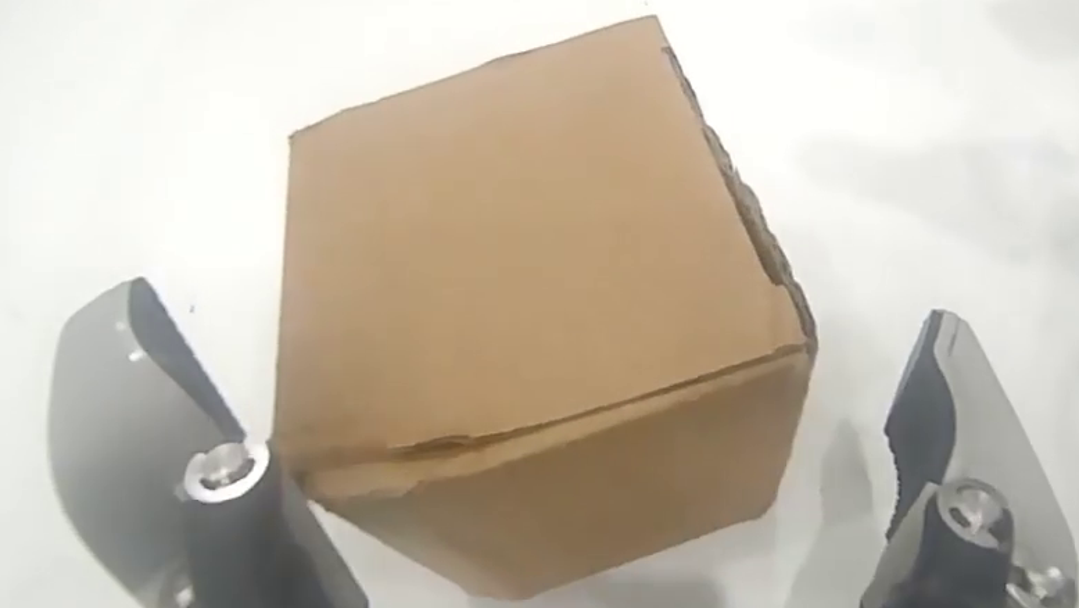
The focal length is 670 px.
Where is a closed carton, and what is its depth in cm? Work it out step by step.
Position in the image: (522, 281)
Opposite edges: (275, 409), (774, 237)
Size in the image = sqrt((774 - 275)^2 + (409 - 237)^2) = 528 px
Actual size: about 8.1 cm
Depth = focal length * actual size / size in the image = 670 * 8.1 / 528 = 10.3 cm
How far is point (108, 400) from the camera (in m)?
0.07
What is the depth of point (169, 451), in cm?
7.5
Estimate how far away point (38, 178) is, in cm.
27.2
